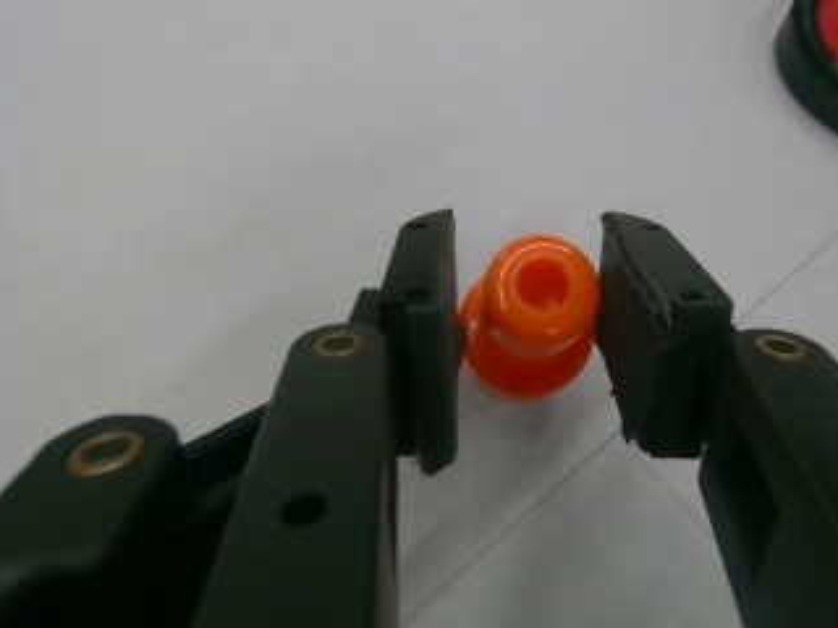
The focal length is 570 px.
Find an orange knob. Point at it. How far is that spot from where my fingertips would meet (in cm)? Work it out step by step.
Where the fingertips would meet: at (514, 289), depth ≈ 10.8 cm
Orange knob: at (530, 304), depth ≈ 10.2 cm
Ahead = object depth - fingertip depth = 10.2 - 10.8 = -0.6 cm
Right of the fingertips ≈ 0.3 cm
Down from the fingertips ≈ 0.3 cm
Total distance = sqrt(ahead^2 + right^2 + down^2) = sqrt((-0.6)^2 + 0.3^2 + 0.3^2) = 0.7 cm
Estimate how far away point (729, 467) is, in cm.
7.8
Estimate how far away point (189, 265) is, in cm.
13.7
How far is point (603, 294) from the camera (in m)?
0.104
